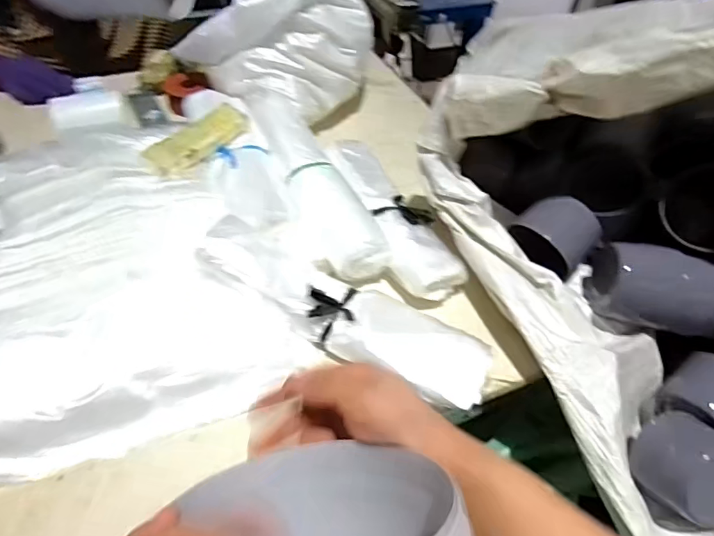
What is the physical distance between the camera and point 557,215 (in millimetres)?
675

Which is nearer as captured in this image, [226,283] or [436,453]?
[436,453]

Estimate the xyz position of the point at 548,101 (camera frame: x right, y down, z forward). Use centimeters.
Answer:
(22.8, -19.8, 58.3)

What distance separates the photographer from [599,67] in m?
0.534

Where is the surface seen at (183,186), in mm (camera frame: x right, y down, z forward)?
(-259, -122, 716)

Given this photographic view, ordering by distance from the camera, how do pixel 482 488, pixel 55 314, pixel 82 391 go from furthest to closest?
pixel 55 314, pixel 82 391, pixel 482 488

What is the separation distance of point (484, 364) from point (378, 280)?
0.208 metres

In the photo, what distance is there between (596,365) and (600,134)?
364 mm

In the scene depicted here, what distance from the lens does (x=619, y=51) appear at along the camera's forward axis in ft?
1.790

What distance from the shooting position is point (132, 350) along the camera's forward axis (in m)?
0.552

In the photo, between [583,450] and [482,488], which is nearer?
[482,488]

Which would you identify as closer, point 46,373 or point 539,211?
point 46,373

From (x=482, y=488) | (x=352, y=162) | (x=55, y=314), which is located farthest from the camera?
(x=352, y=162)

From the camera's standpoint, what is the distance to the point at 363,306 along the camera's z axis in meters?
0.611

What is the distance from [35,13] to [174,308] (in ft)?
3.285

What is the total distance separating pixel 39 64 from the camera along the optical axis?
1001 millimetres

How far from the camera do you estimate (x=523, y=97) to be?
1.909ft

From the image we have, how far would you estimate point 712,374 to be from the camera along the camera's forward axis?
0.609 metres

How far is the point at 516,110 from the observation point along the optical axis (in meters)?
0.594

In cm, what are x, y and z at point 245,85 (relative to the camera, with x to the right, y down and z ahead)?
(-21.2, -34.4, 91.2)

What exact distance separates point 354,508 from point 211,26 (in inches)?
35.52

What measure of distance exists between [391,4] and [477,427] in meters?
0.904

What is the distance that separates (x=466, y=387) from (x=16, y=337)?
52.1 cm
